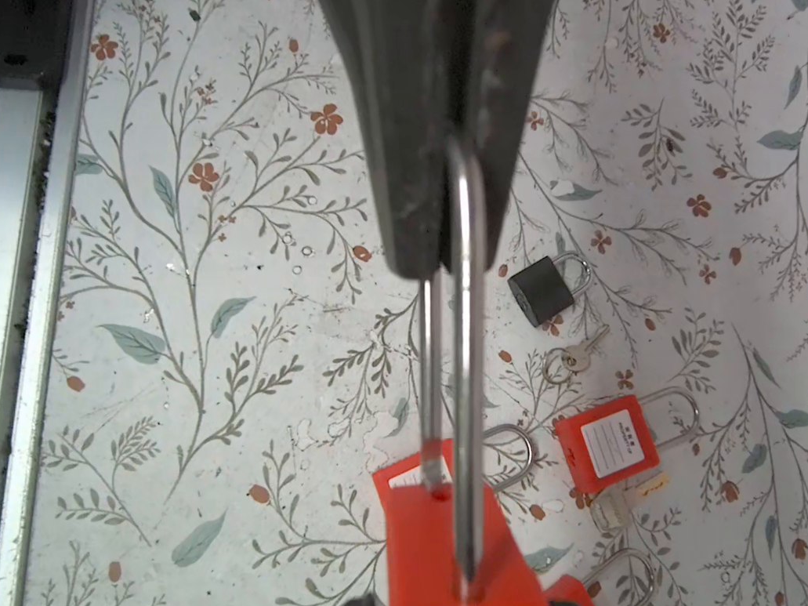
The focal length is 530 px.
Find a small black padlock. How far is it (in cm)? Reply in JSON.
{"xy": [547, 290], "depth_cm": 31.0}
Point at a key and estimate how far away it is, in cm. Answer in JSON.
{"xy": [574, 354], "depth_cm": 31.4}
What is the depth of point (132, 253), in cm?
28.1
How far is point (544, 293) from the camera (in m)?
0.309
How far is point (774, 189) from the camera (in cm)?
37.3
